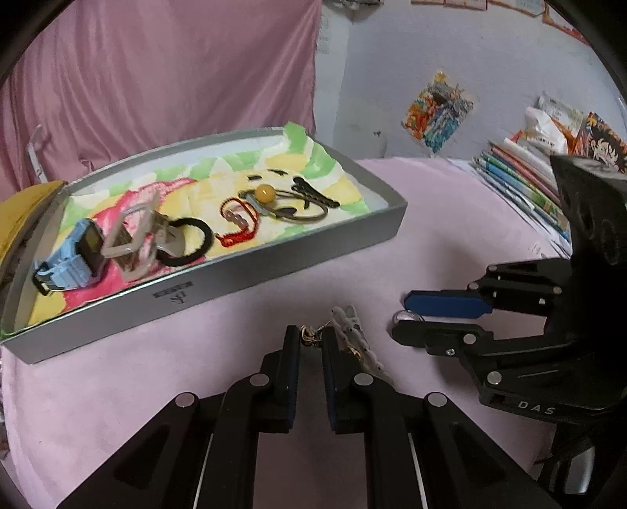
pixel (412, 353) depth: 5.4 inches
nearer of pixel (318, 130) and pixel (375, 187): Pixel (375, 187)
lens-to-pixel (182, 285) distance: 4.6 inches
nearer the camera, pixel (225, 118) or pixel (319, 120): Pixel (225, 118)
